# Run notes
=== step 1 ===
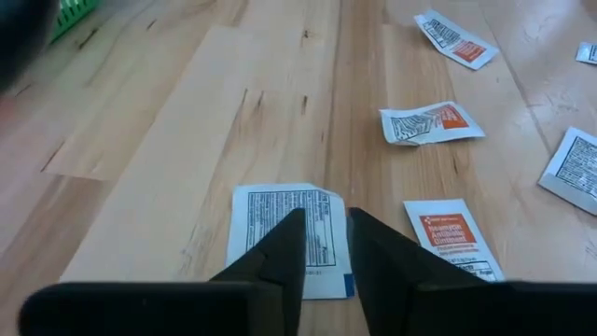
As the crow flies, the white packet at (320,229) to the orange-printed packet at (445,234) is 0.055 meters.
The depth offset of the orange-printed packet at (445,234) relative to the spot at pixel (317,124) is -0.039 meters.
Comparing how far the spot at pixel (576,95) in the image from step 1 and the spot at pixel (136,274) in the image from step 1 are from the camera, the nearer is the spot at pixel (136,274) in the image from step 1.
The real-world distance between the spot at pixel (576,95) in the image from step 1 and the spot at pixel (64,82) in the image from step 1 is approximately 0.327 meters.
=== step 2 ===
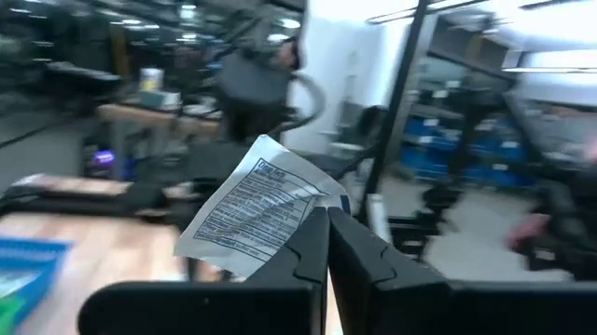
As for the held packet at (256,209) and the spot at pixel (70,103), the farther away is the spot at pixel (70,103).
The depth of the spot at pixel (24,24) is 3.454 meters.
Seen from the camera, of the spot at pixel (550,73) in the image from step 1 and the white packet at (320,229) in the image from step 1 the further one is the spot at pixel (550,73) in the image from step 1.
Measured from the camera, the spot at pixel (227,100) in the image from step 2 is 0.271 meters away.
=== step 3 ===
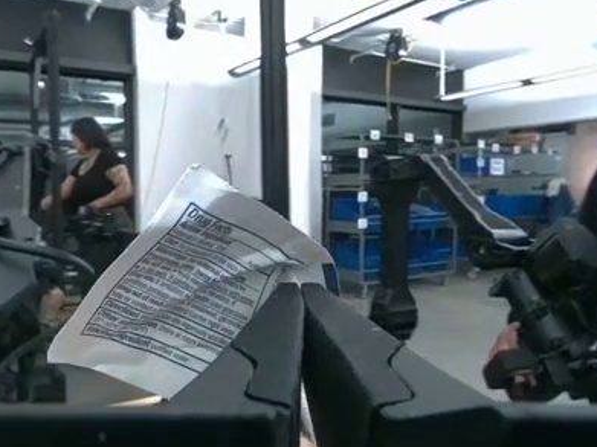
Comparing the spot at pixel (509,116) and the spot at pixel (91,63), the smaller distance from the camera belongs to the spot at pixel (91,63).
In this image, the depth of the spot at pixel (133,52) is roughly 4.488 meters.
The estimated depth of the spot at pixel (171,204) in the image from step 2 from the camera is 0.290 meters.
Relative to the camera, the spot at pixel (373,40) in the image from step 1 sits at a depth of 0.225 meters.
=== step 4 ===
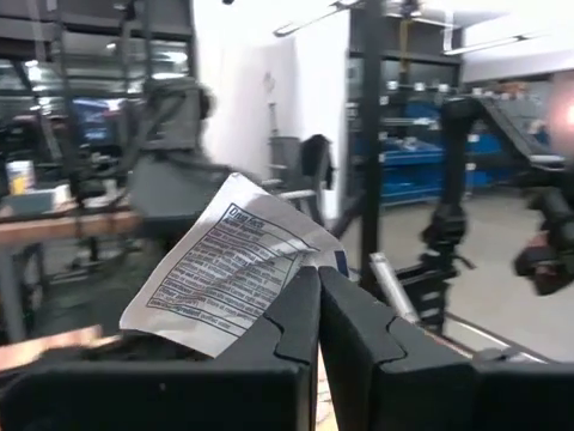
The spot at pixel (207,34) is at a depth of 4.337 meters.
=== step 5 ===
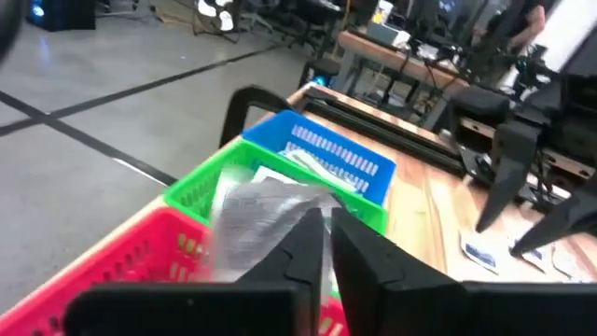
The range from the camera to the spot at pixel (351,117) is 0.561 meters.
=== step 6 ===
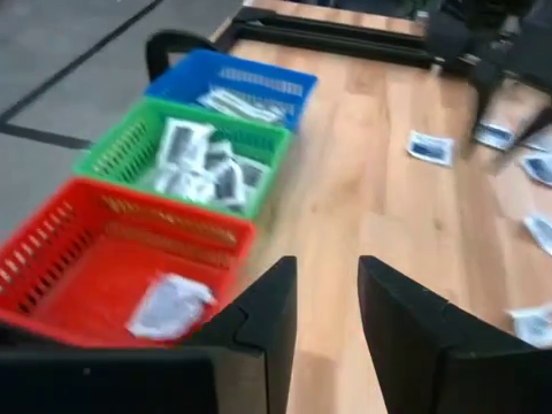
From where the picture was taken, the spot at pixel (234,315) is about 0.069 meters away.
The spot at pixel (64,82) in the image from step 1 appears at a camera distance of 0.184 meters.
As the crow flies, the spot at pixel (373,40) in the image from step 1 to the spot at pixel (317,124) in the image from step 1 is 0.100 meters.
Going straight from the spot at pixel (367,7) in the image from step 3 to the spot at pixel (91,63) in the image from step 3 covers 2.534 meters.
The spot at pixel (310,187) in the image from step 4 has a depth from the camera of 2.771 meters.
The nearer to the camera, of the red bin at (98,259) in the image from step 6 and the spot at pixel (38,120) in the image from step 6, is the red bin at (98,259) in the image from step 6.
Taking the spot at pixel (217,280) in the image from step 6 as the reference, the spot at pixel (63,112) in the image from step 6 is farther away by 1.628 meters.
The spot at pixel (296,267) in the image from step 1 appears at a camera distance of 0.070 meters.
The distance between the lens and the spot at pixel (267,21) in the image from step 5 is 4.676 meters.
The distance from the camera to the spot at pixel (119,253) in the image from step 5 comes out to 0.165 meters.
